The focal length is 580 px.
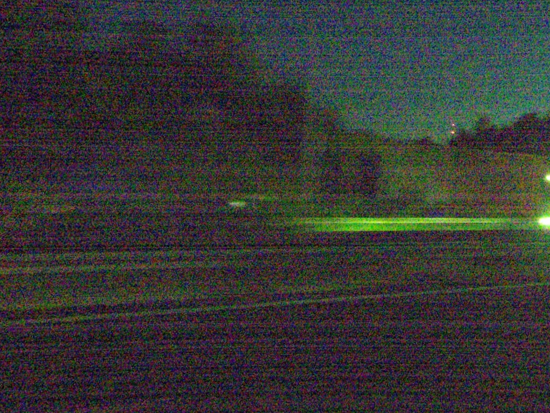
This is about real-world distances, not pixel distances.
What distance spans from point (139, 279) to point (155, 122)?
25.8 meters

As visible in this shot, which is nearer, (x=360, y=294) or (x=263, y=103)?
(x=360, y=294)

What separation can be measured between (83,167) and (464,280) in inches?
984

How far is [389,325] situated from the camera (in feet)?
24.2

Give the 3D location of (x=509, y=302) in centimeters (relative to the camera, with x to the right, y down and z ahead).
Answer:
(381, 150, 907)

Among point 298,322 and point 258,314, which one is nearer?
point 298,322

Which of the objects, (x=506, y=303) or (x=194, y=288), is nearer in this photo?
(x=506, y=303)

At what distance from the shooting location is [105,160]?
32894 millimetres

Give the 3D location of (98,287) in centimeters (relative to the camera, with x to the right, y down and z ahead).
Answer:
(-270, 122, 964)

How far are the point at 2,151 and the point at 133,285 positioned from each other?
24611 millimetres

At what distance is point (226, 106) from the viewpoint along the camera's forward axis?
1521 inches

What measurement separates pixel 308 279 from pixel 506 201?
4064 cm

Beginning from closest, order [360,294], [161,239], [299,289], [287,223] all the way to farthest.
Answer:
[360,294], [299,289], [161,239], [287,223]

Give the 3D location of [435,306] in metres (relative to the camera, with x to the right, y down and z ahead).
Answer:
(2.42, 1.46, 8.59)

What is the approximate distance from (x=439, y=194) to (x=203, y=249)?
1412 inches

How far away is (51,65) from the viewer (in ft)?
113

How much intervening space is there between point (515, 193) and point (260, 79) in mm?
24737

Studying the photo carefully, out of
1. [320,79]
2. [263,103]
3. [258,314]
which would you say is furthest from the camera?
[263,103]

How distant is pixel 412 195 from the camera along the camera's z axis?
42927 mm

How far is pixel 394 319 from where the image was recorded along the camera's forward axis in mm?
7771

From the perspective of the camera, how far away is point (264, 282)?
35.3 feet

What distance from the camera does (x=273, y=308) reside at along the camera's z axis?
28.9 feet

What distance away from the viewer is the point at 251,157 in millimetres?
35519
